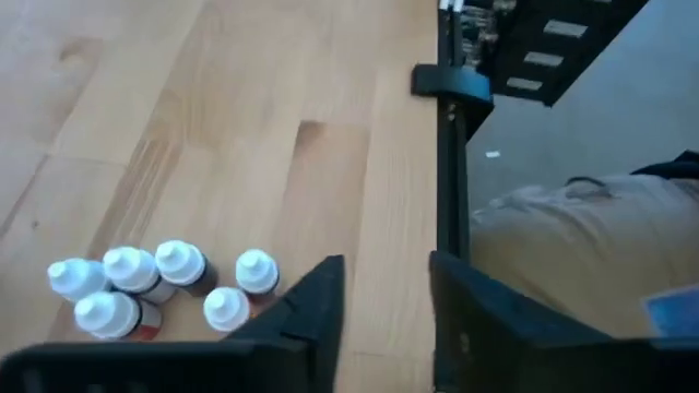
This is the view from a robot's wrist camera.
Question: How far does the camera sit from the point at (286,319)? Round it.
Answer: 7 centimetres

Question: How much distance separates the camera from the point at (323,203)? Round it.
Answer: 21 centimetres

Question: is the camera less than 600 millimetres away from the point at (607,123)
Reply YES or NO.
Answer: NO

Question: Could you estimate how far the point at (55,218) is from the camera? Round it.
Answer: 19 centimetres

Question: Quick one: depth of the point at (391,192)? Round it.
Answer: 22 centimetres

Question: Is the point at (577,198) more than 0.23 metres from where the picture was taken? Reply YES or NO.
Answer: YES

